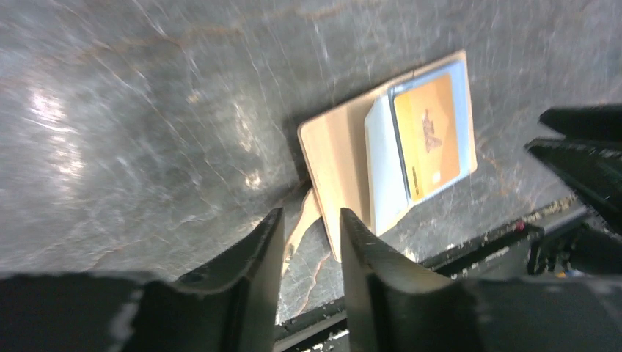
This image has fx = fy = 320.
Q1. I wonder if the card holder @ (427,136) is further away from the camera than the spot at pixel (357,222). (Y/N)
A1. Y

